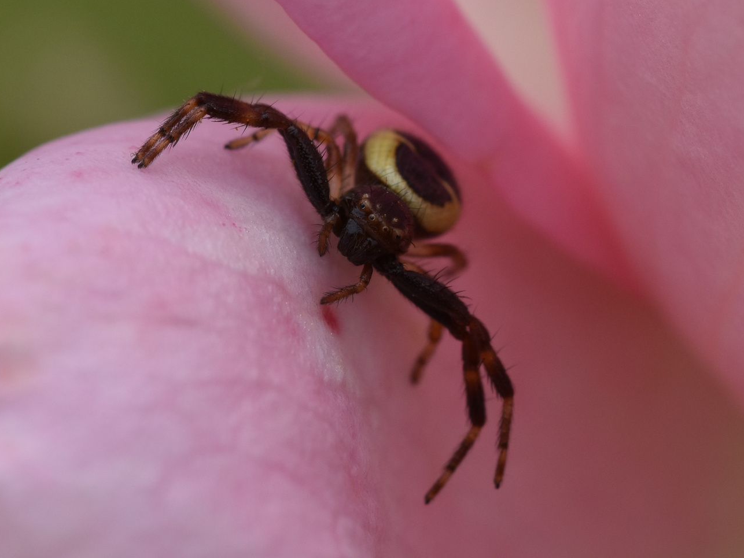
How far does the spider at (376, 229) lie from the point of view of this shot?
A: 12 millimeters
B: 6 millimeters
C: 24 millimeters
D: 49 millimeters
D
